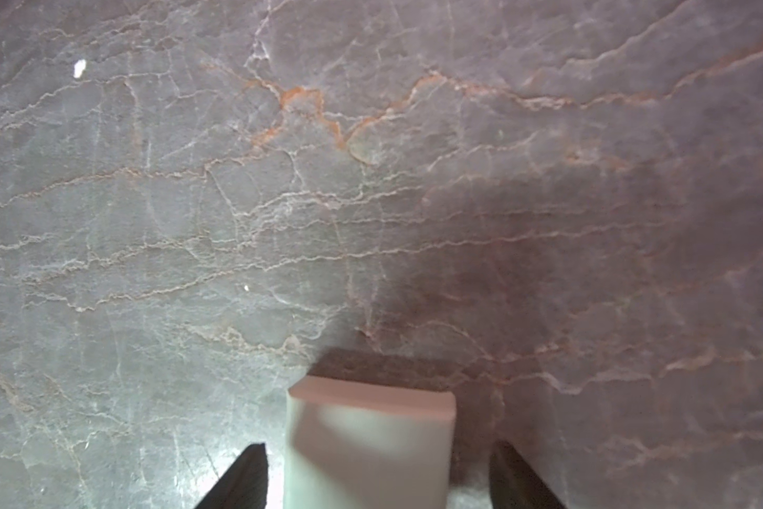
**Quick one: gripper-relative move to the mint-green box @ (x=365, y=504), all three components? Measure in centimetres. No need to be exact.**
0 cm left, 2 cm down, 0 cm forward

